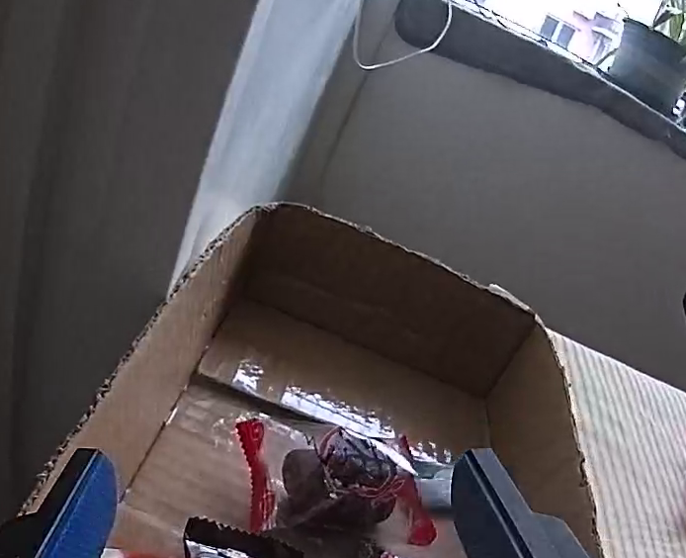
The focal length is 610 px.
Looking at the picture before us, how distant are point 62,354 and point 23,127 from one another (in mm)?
94

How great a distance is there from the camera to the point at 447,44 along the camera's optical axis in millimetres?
745

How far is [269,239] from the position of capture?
31.1 centimetres

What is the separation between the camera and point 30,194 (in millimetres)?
193

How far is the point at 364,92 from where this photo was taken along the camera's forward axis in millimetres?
784

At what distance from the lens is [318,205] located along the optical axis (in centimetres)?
86.5

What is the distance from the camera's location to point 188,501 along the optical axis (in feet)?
0.67

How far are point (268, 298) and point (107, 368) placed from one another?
11.7 centimetres

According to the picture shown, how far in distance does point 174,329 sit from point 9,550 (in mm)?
140

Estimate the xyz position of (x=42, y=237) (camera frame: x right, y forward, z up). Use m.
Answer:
(-0.108, 0.200, 0.016)

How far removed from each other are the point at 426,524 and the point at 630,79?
2.671 feet

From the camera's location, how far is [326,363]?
12.07 inches

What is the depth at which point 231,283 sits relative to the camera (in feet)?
0.95

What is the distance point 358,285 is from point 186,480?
144 mm

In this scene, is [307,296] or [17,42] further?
[307,296]

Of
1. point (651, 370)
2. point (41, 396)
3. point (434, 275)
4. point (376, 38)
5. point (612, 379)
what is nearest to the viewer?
point (41, 396)

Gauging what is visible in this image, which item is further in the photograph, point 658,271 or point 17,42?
point 658,271

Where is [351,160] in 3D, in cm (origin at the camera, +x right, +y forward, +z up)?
(1.3, 82.9, 16.2)

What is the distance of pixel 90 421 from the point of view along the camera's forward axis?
149mm

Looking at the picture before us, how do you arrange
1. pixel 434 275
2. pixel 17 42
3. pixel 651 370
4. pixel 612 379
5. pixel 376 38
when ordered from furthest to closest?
pixel 651 370
pixel 376 38
pixel 612 379
pixel 434 275
pixel 17 42

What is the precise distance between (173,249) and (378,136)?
64.8cm

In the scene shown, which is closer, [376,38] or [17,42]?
[17,42]

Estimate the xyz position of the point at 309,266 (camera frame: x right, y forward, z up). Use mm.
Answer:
(-17, 318, 6)
